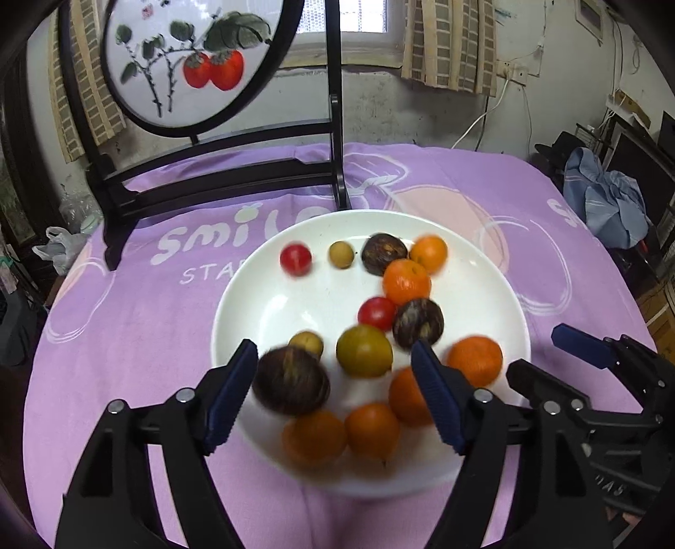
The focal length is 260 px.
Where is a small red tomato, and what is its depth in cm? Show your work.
Pixel: (295, 259)
Endpoints: (295, 243), (295, 277)
Span in the image = 277 - 243 = 34 px
Real span ≈ 3.1 cm
Depth = focal length * real span / span in the image = 260 * 3.1 / 34 = 23.7 cm
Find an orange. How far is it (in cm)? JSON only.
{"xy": [429, 254], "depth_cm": 22.5}
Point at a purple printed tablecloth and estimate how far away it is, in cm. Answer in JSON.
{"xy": [127, 330], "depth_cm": 21.0}
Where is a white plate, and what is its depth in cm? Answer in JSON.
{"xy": [253, 304], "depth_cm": 21.6}
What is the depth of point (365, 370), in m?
0.164
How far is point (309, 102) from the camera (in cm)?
73.5
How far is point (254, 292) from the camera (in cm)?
22.0
